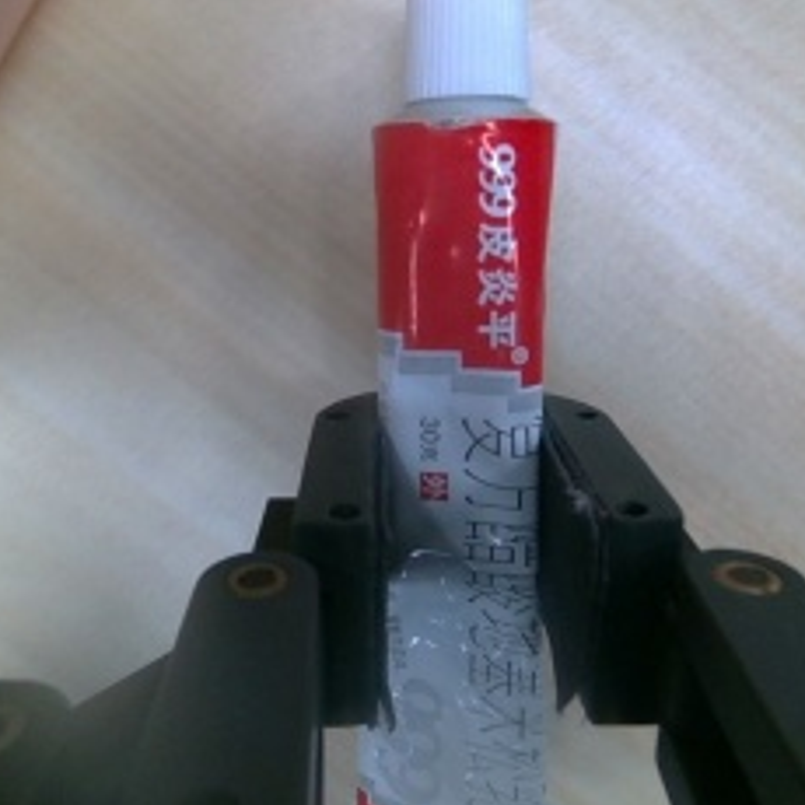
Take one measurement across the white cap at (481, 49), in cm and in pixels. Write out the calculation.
Real size ≈ 1.3 cm
Edge pixels: (407, 49), (526, 49)
Size in pixels = 526 - 407 = 119 px
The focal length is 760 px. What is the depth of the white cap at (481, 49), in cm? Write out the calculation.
Distance = focal length × real size / size in pixels = 760 × 1.3 / 119 = 8.3 cm
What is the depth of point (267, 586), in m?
0.072
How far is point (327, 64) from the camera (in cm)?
10.6
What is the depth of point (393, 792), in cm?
9.2
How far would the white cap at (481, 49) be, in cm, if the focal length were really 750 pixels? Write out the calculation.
Distance = focal length × real size / size in pixels = 750 × 1.3 / 119 = 8.2 cm
